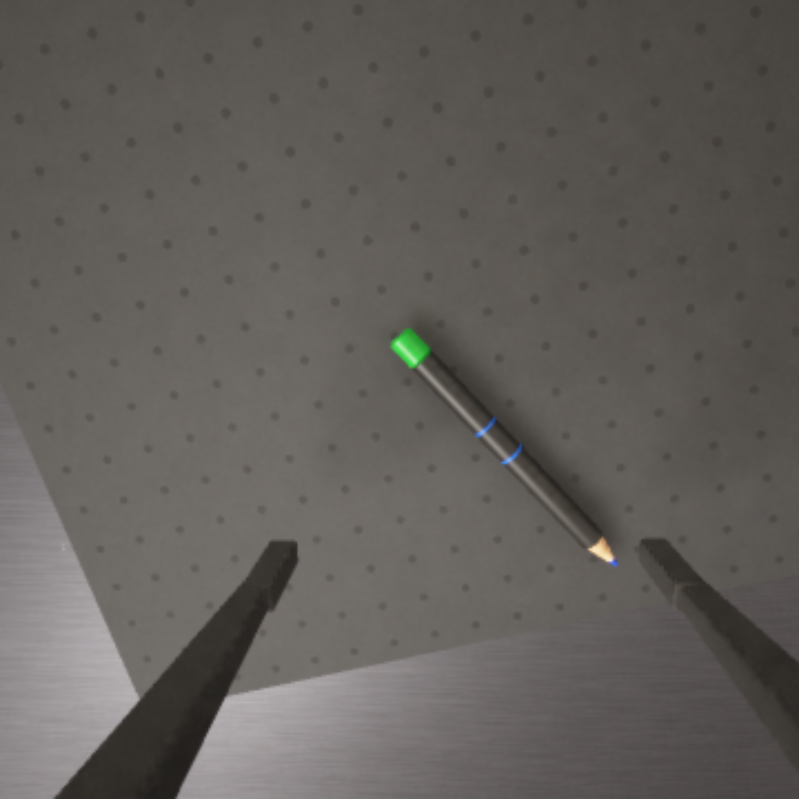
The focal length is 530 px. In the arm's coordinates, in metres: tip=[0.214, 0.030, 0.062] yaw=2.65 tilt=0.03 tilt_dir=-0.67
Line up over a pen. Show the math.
Pen: pixel (500, 442)
Spot straight below the gripper: (466, 511)
Offset right in the picture ≈ 0.010 m
Offset up in the picture ≈ 0.029 m
Picture right, in the arm's axes = (cos(yaw), sin(yaw)) = (cos(2.65), sin(2.65)) = (-0.882, 0.472)
Picture up, in the arm's axes = (-sin(yaw), cos(yaw)) = (-0.472, -0.882)
Move = offset right × picture right + offset up × picture up = 0.010 × (-0.882, 0.472) + 0.029 × (-0.472, -0.882) = (-0.023, -0.021) m
Target = tip + move = (0.214, 0.030) + (-0.023, -0.021) = (0.191, 0.009) m
Distance to move = √((-0.023)² + (-0.021)²) = 0.031 m
Already lined up (within 0.02 m)? 0.031 ≥ 0.02, so no
